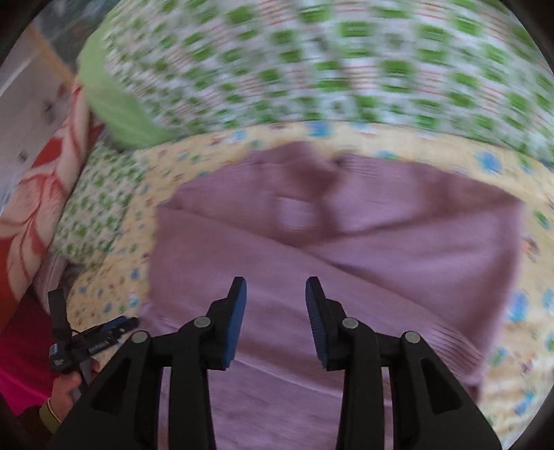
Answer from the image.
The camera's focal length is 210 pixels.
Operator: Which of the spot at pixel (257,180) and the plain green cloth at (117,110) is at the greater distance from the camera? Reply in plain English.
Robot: Depth comparison of the spot at pixel (257,180) and the plain green cloth at (117,110): the farther is the plain green cloth at (117,110).
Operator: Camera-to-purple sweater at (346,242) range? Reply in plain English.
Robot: The camera sees the purple sweater at (346,242) at a depth of 17.6 cm.
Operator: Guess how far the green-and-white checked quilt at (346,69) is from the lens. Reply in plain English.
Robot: Measured from the camera, the green-and-white checked quilt at (346,69) is 18.6 cm away.
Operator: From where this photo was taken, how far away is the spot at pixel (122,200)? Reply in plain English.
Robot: The spot at pixel (122,200) is at a depth of 44.6 cm.
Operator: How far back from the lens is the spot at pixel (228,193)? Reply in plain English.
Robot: As far as I can tell, the spot at pixel (228,193) is 26.3 cm from the camera.
